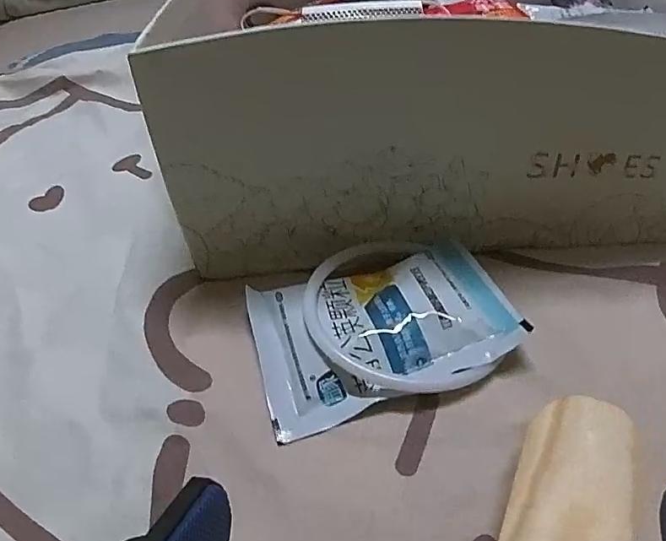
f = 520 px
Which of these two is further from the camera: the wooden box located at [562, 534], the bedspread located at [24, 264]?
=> The bedspread.
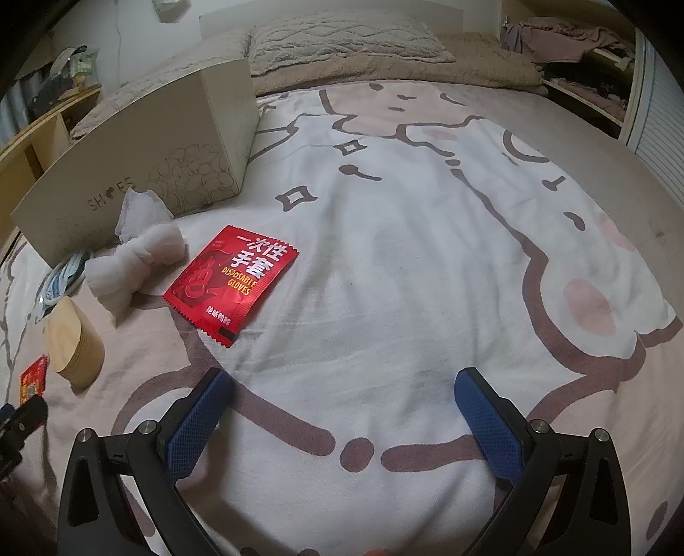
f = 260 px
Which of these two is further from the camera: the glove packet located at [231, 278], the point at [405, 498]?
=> The glove packet located at [231, 278].
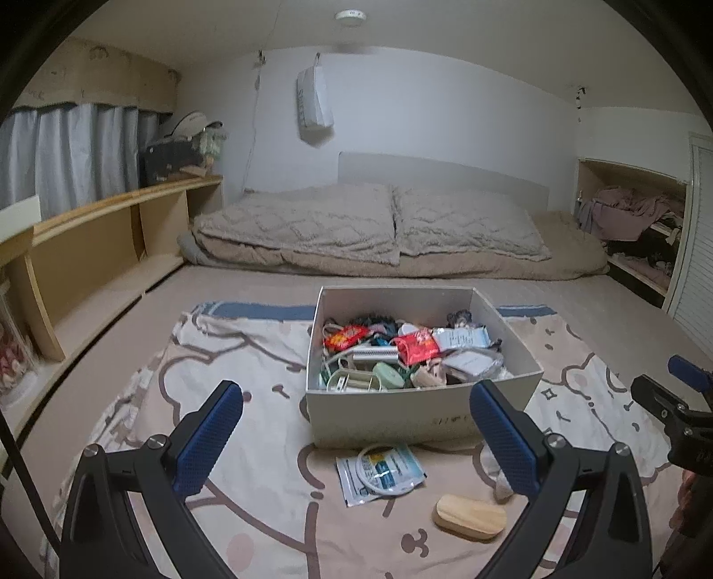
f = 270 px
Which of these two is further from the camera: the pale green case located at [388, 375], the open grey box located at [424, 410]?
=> The pale green case.
